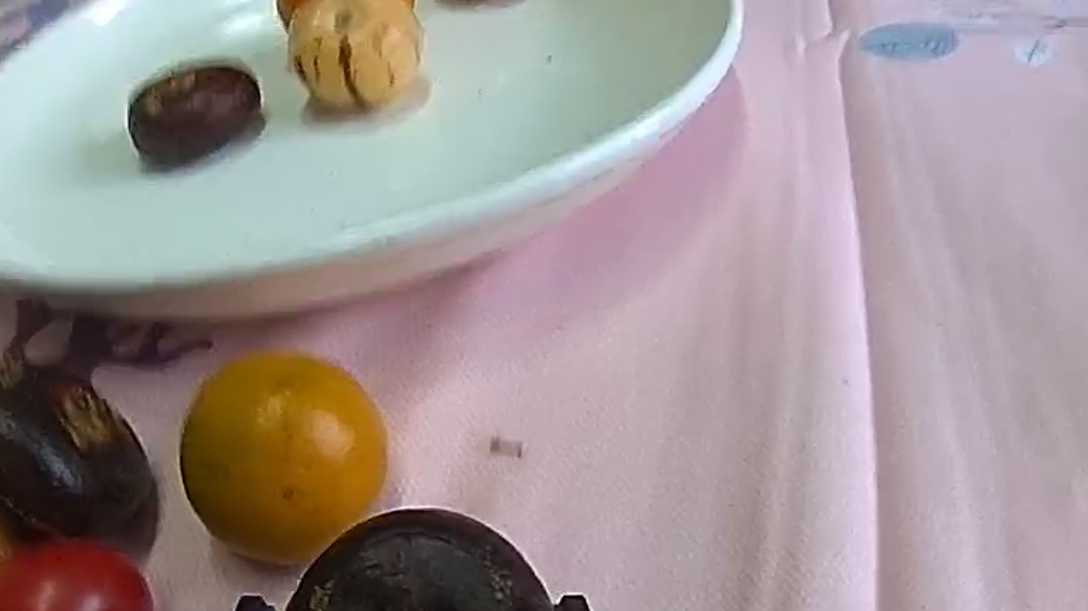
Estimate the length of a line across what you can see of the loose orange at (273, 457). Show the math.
True span ≈ 3.6 cm
Endpoints: (200, 518), (360, 386)
Span in pixels = √((360 - 200)² + (518 - 386)²) = 207 px
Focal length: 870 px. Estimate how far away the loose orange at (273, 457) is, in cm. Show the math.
Distance from the camera = focal length · true span / span in pixels = 870 · 3.6 / 207 = 15.1 cm
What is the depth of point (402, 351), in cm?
19.2
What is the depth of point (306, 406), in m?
0.146
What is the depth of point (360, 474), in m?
0.148
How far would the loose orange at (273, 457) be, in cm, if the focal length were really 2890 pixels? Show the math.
Distance from the camera = focal length · true span / span in pixels = 2890 · 3.6 / 207 = 50.3 cm
